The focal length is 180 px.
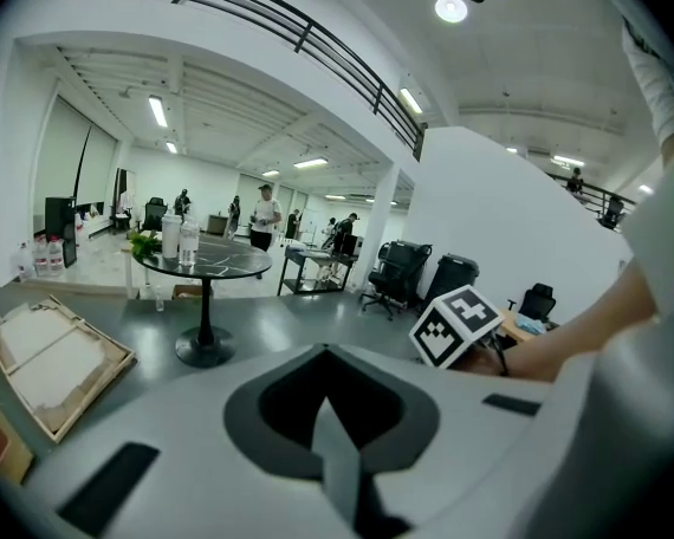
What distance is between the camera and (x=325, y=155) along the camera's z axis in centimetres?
335.9

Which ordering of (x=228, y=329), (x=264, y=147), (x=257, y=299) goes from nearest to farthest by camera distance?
(x=228, y=329) → (x=257, y=299) → (x=264, y=147)

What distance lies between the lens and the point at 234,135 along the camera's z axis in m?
2.633

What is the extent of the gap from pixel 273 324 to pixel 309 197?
4873 mm

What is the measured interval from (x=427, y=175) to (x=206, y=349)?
4.138m

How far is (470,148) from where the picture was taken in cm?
244.9

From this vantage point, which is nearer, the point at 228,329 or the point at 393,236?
the point at 228,329

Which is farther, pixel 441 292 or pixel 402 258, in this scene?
pixel 402 258

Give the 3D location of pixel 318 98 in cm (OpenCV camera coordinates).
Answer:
(-18.1, -184.5, 144.4)

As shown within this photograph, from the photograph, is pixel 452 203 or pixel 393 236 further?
pixel 393 236

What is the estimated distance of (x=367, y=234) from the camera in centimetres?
312.4

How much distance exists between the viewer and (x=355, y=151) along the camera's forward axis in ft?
9.916

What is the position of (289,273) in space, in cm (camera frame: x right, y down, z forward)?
(-82.1, 7.6, 299.1)

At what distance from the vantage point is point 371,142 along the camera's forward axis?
2171mm

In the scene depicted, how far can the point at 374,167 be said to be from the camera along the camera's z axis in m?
3.429

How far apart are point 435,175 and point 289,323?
3.562m

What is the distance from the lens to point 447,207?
2.837 metres

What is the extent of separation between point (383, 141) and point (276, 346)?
3005 mm

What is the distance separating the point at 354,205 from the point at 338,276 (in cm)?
327.5

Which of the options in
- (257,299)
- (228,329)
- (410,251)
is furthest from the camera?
(410,251)

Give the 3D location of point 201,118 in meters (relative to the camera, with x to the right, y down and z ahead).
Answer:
(-2.275, -2.527, 1.940)

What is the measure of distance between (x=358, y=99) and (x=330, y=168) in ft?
7.932

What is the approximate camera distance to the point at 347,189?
519.4 centimetres
